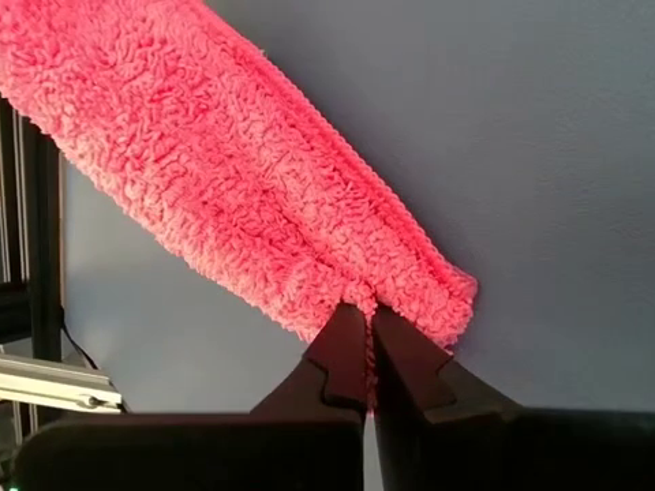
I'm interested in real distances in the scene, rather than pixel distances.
The point at [168, 221] and the point at [475, 122] are 7.6 centimetres apart.
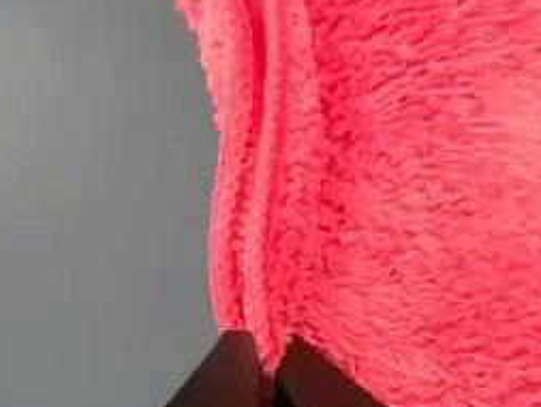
The point at [120, 390] and the point at [191, 343] are 4.0 centimetres apart.
